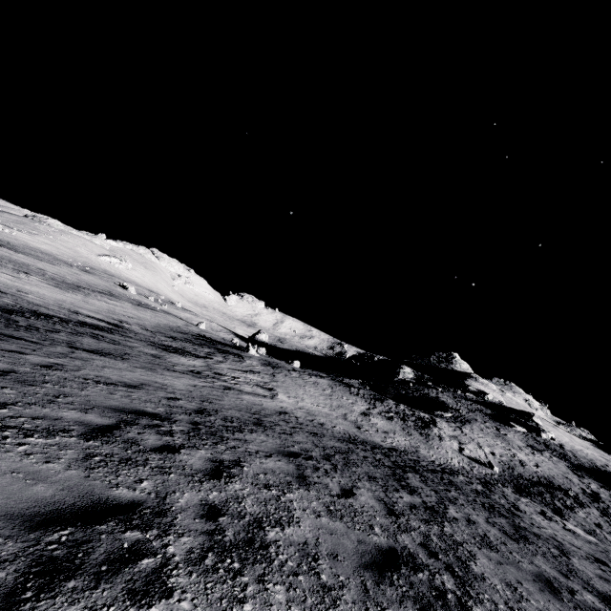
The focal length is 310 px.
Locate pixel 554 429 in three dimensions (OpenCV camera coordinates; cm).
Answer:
(4246, 2111, 5216)

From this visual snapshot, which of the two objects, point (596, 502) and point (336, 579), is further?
point (596, 502)

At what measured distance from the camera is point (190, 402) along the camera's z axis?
1001cm

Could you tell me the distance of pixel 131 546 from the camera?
3.02 metres

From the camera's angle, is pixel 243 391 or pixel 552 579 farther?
pixel 243 391

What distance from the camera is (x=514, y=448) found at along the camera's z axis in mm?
29484

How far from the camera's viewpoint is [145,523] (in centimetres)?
344

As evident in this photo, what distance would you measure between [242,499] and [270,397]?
45.6ft

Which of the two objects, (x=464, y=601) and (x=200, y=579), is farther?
(x=464, y=601)

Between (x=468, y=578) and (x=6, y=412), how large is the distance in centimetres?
788

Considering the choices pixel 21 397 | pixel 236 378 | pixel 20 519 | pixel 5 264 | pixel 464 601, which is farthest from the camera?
pixel 5 264

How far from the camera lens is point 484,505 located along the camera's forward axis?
1083cm

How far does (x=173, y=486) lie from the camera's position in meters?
4.46

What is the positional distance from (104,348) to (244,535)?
12145 mm

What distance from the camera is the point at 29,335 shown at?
34.2 ft

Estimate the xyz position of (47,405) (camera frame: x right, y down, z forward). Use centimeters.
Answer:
(-474, 183, 561)

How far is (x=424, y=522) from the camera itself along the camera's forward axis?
22.7 ft

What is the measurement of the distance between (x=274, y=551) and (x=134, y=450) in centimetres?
290

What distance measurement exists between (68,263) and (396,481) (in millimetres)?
71393

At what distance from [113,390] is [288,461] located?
195 inches

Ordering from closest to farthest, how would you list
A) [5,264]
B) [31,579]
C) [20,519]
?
[31,579] < [20,519] < [5,264]

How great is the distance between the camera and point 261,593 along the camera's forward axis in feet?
10.00

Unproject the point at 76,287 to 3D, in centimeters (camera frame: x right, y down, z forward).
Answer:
(-2373, -183, 3170)
